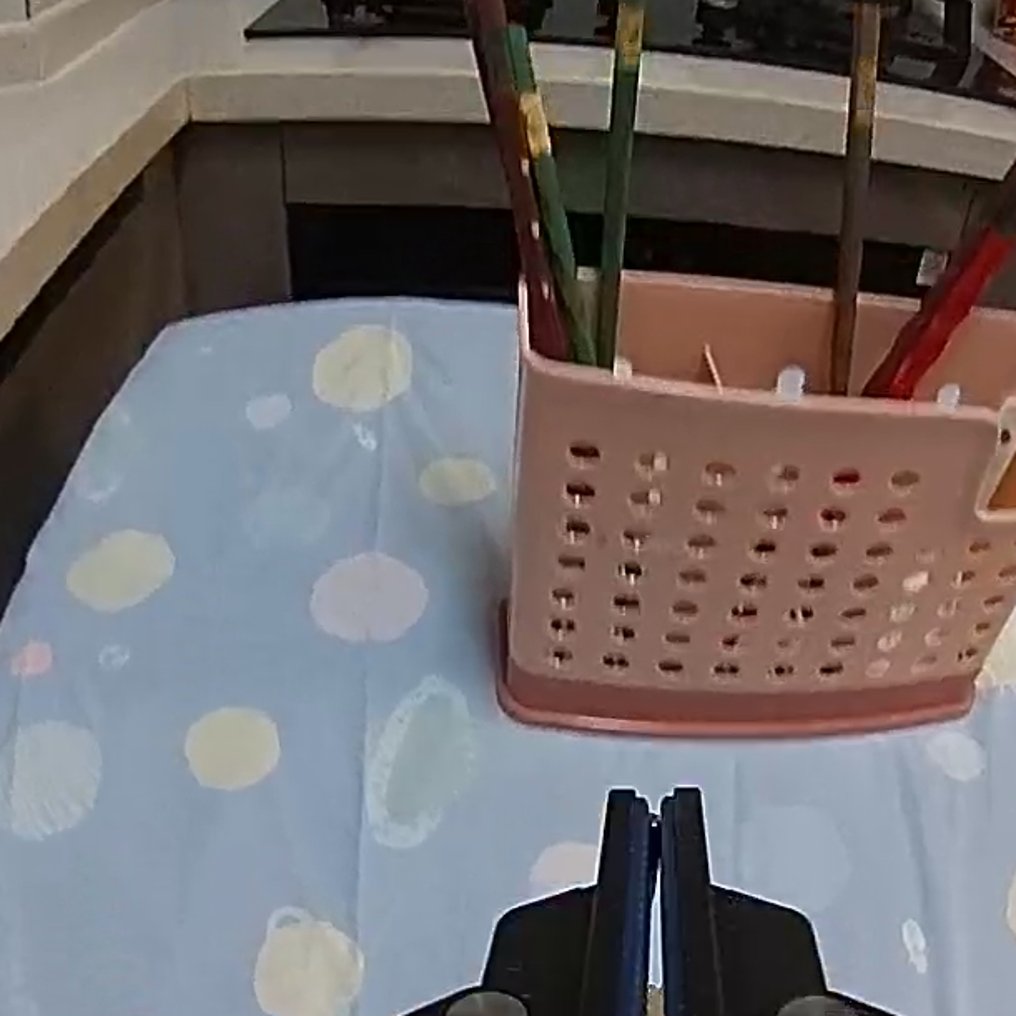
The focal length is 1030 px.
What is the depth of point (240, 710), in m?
0.336
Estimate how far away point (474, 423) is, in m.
0.473
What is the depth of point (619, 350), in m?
0.323
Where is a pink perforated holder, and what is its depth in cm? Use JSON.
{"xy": [730, 562], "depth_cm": 30.8}
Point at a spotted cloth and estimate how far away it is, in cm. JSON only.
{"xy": [240, 810], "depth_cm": 30.7}
